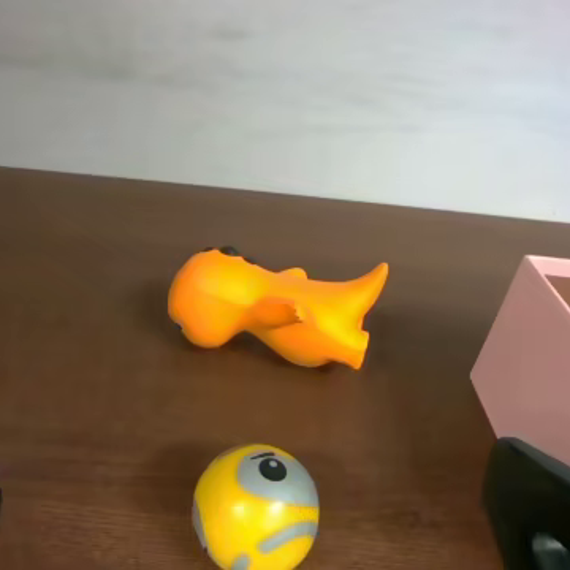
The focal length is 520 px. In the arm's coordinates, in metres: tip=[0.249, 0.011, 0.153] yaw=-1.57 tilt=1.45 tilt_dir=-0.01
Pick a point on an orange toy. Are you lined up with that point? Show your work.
Orange toy: pixel (301, 314)
Where the gripper would land if it went straight down: below the picture
Error right in the picture ≈ 0.045 m
Error up in the picture ≈ 0.198 m
Picture right, in the arm's axes = (cos(yaw), sin(yaw)) = (cos(-1.57), sin(-1.57)) = (0.001, -1.000)
Picture up, in the arm's axes = (-sin(yaw), cos(yaw)) = (1.000, 0.001)
Move = error right * picture right + error up * picture up = 0.045 * (0.001, -1.000) + 0.198 * (1.000, 0.001) = (0.198, -0.045) m
Goal = tip + move = (0.249, 0.011) + (0.198, -0.045) = (0.447, -0.034) m
Length of the move = sqrt(0.198^2 + (-0.045)^2) = 0.203 m
Lined up (within 0.02 m)? 0.203 >= 0.02, so no
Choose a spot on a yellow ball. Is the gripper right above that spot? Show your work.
Yellow ball: pixel (255, 493)
Where the gripper would land if it went straight down: below the picture
Error right in the picture ≈ 0.016 m
Error up in the picture ≈ 0.074 m
Picture right, in the arm's axes = (cos(yaw), sin(yaw)) = (cos(-1.57), sin(-1.57)) = (0.001, -1.000)
Picture up, in the arm's axes = (-sin(yaw), cos(yaw)) = (1.000, 0.001)
Move = error right * picture right + error up * picture up = 0.016 * (0.001, -1.000) + 0.074 * (1.000, 0.001) = (0.074, -0.016) m
Goal = tip + move = (0.249, 0.011) + (0.074, -0.016) = (0.323, -0.005) m
Length of the move = sqrt(0.074^2 + (-0.016)^2) = 0.076 m
Lined up (within 0.02 m)? 0.076 >= 0.02, so no
